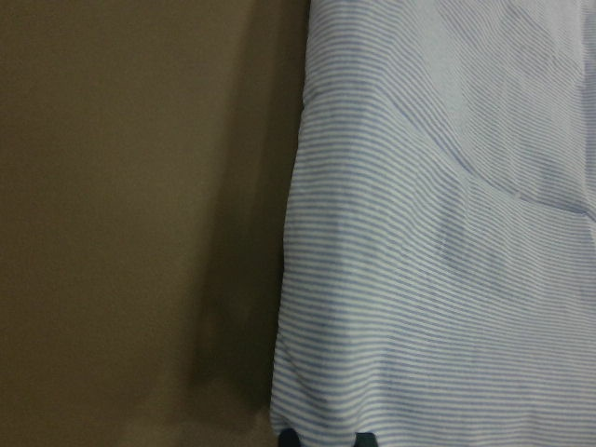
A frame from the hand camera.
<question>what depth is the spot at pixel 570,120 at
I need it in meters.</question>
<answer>0.299 meters</answer>
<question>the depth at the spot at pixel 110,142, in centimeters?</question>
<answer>14.5 centimeters</answer>
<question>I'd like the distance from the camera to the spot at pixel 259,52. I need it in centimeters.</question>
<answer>17.7 centimeters</answer>
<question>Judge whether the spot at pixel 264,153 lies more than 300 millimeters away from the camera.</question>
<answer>nope</answer>
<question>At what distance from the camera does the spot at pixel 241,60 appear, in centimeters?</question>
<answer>17.3 centimeters</answer>
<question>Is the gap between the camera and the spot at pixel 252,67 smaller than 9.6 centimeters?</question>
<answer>nope</answer>
